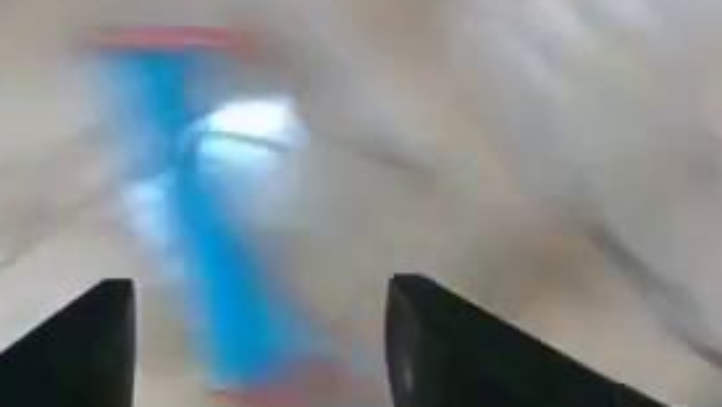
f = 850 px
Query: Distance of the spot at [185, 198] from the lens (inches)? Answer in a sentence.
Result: The spot at [185, 198] sits about 11.3 in away.
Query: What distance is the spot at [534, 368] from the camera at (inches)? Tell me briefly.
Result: Approximately 3.3 in.
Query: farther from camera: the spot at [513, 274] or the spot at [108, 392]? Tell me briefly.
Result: The spot at [513, 274], I'd say.
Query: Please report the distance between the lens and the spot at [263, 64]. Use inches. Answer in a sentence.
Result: It's about 11.6 in away.
